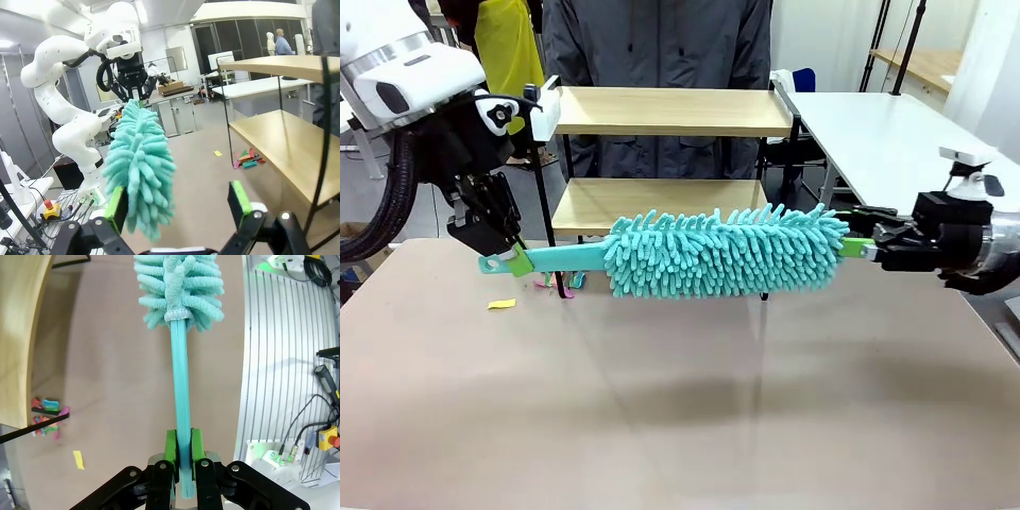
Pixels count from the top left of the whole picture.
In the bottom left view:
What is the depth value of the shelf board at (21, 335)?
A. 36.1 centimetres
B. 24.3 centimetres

B

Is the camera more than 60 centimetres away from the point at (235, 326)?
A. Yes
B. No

B

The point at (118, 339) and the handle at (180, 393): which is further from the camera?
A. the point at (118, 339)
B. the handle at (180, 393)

A

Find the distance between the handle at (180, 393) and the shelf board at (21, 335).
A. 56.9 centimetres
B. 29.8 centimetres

B

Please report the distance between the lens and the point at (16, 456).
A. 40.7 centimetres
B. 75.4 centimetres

A

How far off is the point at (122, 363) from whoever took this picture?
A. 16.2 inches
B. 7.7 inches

A

